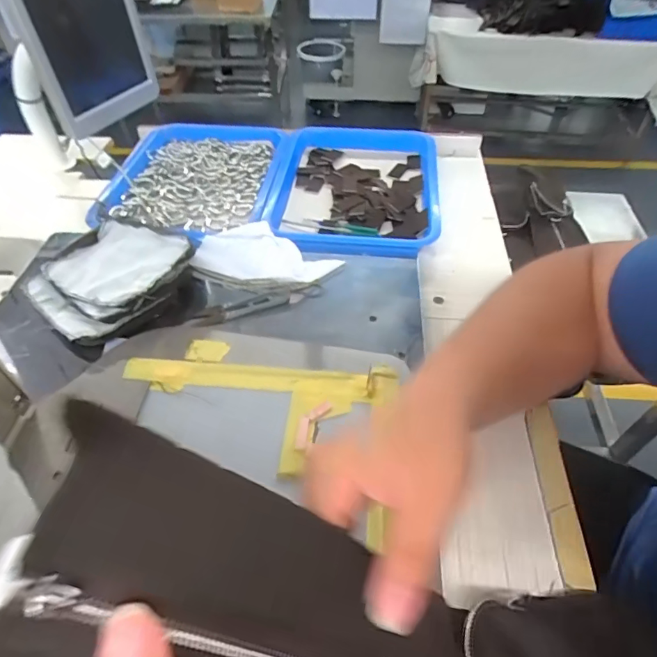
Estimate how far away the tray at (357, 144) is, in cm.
65.8
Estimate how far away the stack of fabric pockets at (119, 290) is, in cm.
49.8
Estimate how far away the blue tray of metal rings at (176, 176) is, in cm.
66.6
